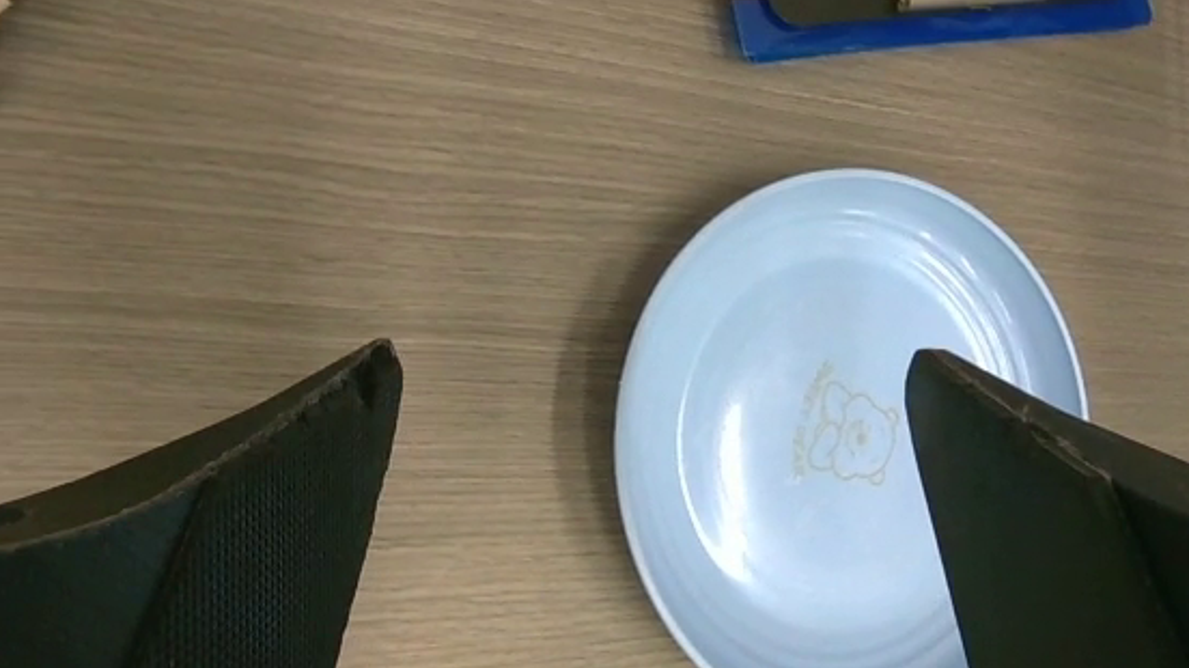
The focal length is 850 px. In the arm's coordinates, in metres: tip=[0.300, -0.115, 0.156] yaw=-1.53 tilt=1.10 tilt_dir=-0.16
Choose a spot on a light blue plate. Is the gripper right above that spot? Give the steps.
Light blue plate: pixel (780, 539)
Spot straight below the gripper: (509, 391)
Offset right in the picture: about 0.098 m
Offset up in the picture: about -0.051 m
Picture right, in the arm's axes = (cos(yaw), sin(yaw)) = (cos(-1.53), sin(-1.53)) = (0.041, -0.999)
Picture up, in the arm's axes = (-sin(yaw), cos(yaw)) = (0.999, 0.041)
Move = offset right * picture right + offset up * picture up = 0.098 * (0.041, -0.999) + (-0.051) * (0.999, 0.041) = (-0.047, -0.100) m
Target = tip + move = (0.300, -0.115) + (-0.047, -0.100) = (0.253, -0.215) m
Distance to move = sqrt((-0.047)^2 + (-0.100)^2) = 0.110 m
Lined up (within 0.02 m)? 0.110 >= 0.02, so no
